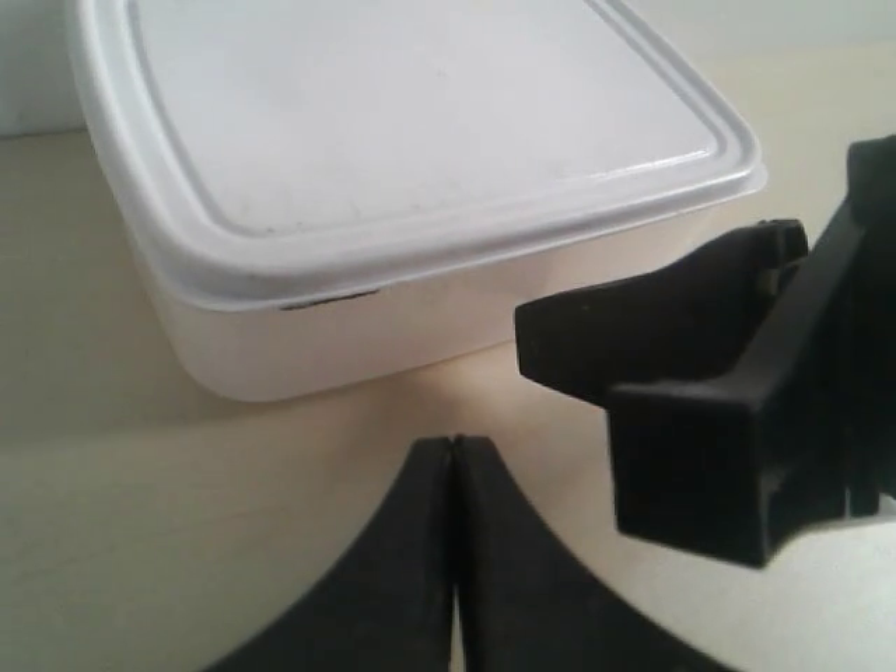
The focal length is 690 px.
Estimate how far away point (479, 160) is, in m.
0.186
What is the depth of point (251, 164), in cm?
16.3
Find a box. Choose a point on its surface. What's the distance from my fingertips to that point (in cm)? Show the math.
Where the fingertips would meet: pixel (455, 488), depth ≈ 12.0 cm
Box: pixel (406, 182), depth ≈ 17.3 cm
Ahead = object depth − fingertip depth = 17.3 − 12.0 = 5.3 cm
Right of the fingertips ≈ -1.1 cm
Down from the fingertips ≈ -6.3 cm
Total distance = √(ahead² + right² + down²) = √(5.3² + (-1.1)² + (-6.3)²) = 8.3 cm
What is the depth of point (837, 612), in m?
0.199
